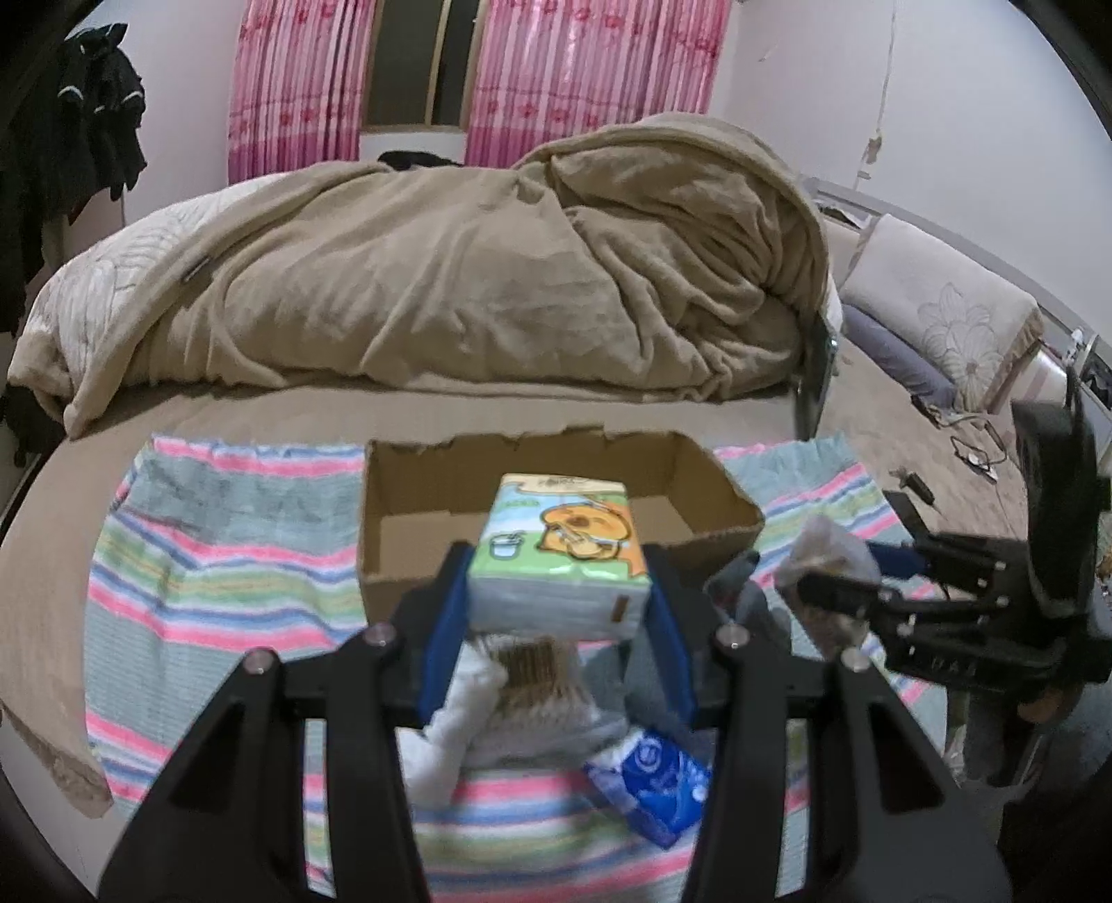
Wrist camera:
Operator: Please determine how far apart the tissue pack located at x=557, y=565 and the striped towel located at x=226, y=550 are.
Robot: 31.4 cm
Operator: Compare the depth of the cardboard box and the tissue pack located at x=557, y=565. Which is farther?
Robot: the cardboard box
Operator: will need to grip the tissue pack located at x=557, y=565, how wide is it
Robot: 4.3 cm
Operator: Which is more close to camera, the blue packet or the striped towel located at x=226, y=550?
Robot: the blue packet
